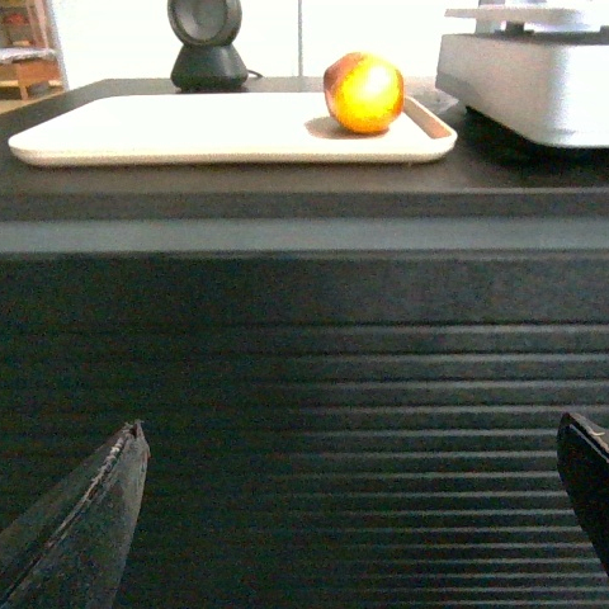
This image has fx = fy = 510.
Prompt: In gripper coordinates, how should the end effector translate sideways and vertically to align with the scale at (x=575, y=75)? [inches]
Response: right by 5.6 inches, then up by 1.7 inches

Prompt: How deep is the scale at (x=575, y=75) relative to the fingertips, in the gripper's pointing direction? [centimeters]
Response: around 22.8 centimeters

